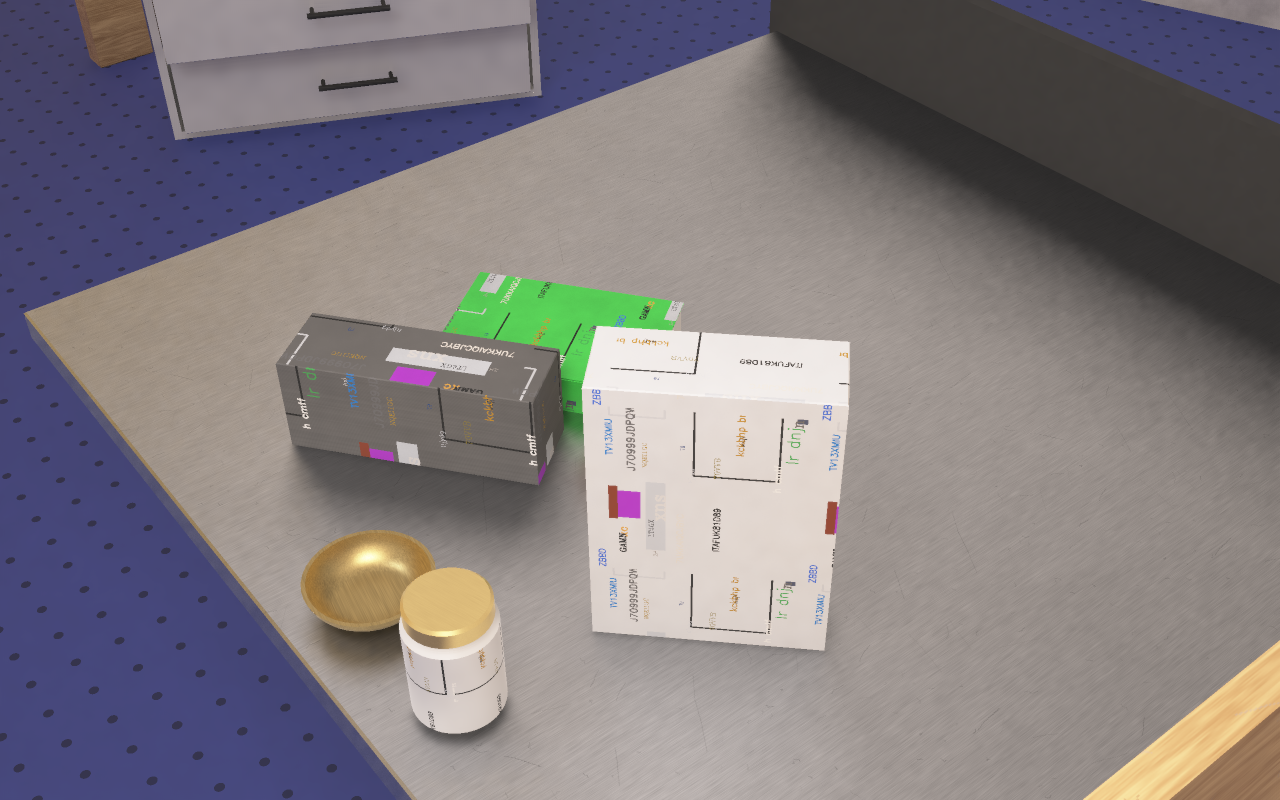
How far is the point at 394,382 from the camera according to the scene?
3.606 feet

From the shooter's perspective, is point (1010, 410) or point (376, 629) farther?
point (1010, 410)

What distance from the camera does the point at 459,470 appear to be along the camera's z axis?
44.86 inches

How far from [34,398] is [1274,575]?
1814 millimetres

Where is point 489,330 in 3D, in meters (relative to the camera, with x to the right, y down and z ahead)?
(-0.124, -0.057, 1.228)

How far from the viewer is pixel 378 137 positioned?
2.854 metres

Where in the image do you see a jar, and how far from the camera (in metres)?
(453,650), 0.898 metres

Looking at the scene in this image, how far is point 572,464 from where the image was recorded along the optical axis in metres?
1.147

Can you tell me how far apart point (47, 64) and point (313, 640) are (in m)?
2.483

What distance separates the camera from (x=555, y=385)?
44.59 inches

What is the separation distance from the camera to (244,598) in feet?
3.483

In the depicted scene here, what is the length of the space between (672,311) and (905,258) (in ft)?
0.823

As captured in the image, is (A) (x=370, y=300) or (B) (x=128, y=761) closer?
(A) (x=370, y=300)

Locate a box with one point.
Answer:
(713, 484)

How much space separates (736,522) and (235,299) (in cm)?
59.6

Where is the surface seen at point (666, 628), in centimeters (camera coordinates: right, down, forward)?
(1.8, 15.4, 100.3)

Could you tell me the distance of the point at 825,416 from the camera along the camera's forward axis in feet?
2.860

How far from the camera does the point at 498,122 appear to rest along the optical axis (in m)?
2.895
